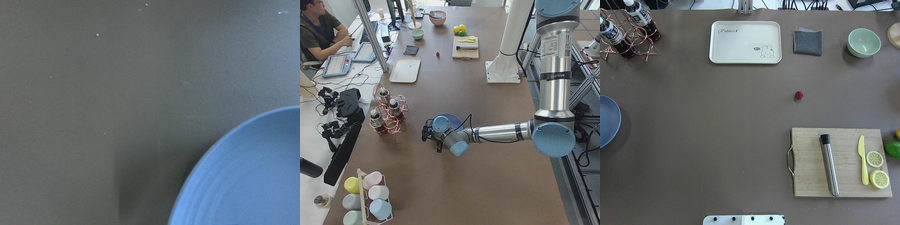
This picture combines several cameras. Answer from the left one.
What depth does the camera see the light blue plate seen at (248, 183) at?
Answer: ~0.186m.
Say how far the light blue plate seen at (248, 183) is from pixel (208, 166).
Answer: ~0.046m.
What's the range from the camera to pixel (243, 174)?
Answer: ~0.186m.
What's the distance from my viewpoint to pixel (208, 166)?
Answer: ~0.170m.
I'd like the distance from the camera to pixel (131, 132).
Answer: ~0.177m.
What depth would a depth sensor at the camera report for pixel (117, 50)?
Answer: ~0.180m.
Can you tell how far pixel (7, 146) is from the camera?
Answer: ~0.162m.
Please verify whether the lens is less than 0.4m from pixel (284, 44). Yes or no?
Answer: Yes.
